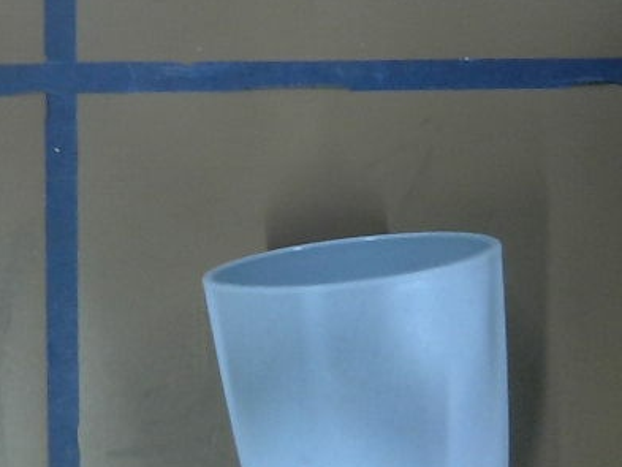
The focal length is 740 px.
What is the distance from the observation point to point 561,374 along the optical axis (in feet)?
0.79

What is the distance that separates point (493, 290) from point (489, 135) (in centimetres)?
7.4

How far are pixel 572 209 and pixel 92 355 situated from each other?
160 mm

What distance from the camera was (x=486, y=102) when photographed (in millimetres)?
238

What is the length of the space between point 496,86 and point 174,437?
0.499ft

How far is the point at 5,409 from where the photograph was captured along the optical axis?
22.9 cm

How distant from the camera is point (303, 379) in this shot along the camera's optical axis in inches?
6.58

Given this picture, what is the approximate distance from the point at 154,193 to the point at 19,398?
7.7 centimetres

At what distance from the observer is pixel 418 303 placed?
0.16m

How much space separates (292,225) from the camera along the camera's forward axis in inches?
9.22

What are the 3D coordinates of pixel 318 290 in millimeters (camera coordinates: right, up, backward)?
(2, -13, -162)

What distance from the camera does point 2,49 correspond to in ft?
0.75

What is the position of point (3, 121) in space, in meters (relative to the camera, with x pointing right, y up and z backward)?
(-0.096, 0.035, -0.228)

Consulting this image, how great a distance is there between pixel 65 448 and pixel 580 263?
0.17 metres

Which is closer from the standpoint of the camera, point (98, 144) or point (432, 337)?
point (432, 337)

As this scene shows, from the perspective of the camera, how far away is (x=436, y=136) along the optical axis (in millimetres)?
237

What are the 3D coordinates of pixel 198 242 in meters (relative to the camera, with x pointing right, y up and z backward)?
(-0.036, -0.003, -0.232)

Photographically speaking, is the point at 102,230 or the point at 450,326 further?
the point at 102,230

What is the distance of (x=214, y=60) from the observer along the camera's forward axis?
0.762ft

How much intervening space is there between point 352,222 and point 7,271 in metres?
0.11
